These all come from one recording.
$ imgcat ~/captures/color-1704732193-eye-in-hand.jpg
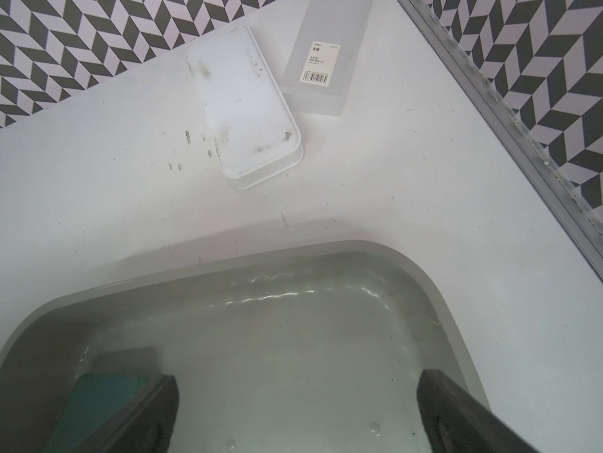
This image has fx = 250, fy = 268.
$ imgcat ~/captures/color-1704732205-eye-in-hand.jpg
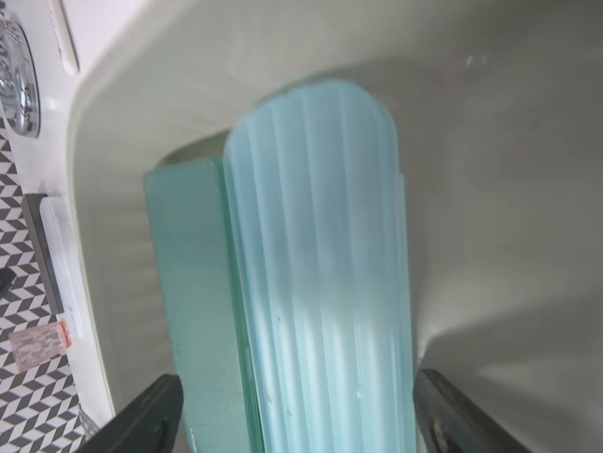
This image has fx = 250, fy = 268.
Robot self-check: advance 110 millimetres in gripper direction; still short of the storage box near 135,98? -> No.
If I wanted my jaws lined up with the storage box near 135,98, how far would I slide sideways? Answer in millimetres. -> left 60
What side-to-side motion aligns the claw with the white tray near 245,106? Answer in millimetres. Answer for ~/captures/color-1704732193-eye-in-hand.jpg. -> left 40
